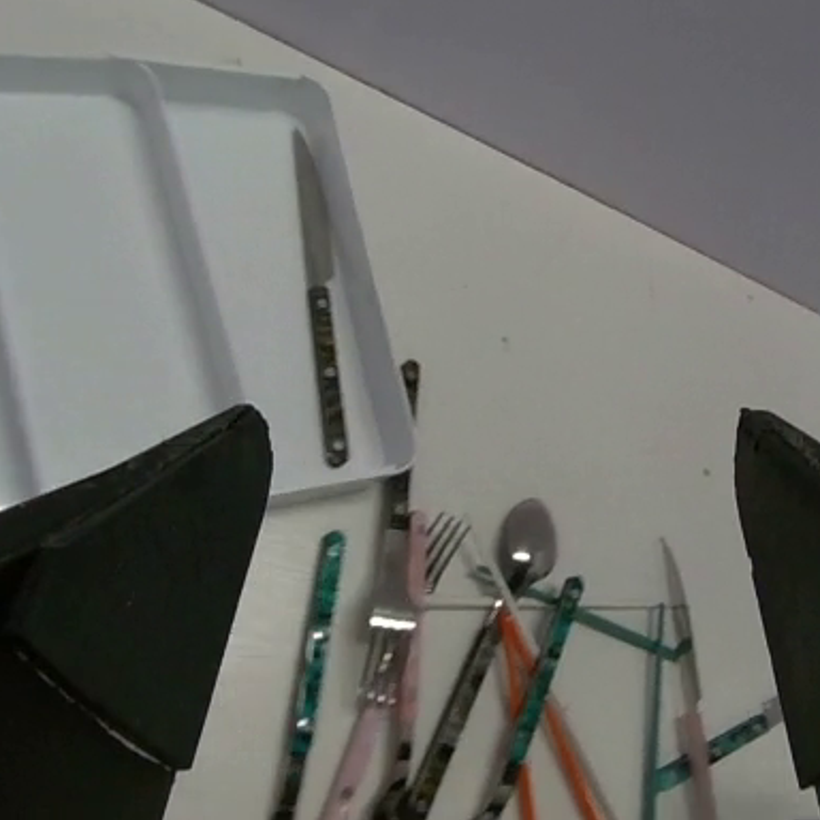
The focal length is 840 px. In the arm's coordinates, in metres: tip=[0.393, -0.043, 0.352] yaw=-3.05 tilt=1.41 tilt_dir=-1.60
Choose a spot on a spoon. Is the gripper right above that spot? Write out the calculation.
Spoon: at (528, 539)
Where the gripper would land: (99, 638)
Error right in the picture ≈ 0.242 m
Error up in the picture ≈ 0.082 m
Picture right, in the arm's axes = (cos(yaw), sin(yaw)) = (cos(-3.05), sin(-3.05)) = (-0.996, -0.091)
Picture up, in the arm's axes = (-sin(yaw), cos(yaw)) = (0.091, -0.996)
Move = error right * picture right + error up * picture up = 0.242 * (-0.996, -0.091) + 0.082 * (0.091, -0.996) = (-0.234, -0.104) m
New position = tip + move = (0.393, -0.043) + (-0.234, -0.104) = (0.159, -0.147) m
Length of the move = sqrt((-0.234)^2 + (-0.104)^2) = 0.256 m
Lined up (within 0.02 m)? 0.256 >= 0.02, so no
